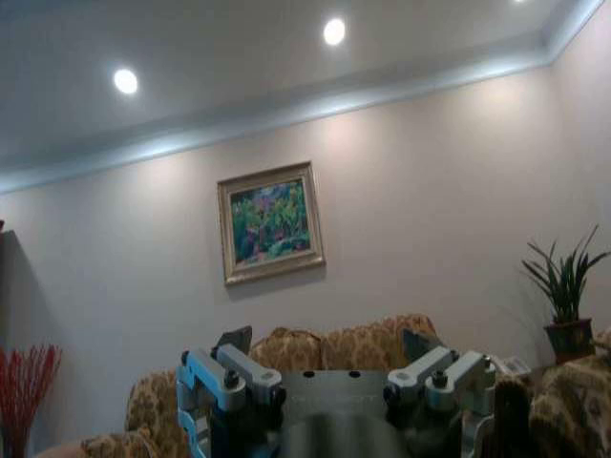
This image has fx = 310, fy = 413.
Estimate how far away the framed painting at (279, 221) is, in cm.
241.2
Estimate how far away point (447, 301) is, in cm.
230.1
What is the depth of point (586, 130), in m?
2.416
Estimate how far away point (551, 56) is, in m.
2.673
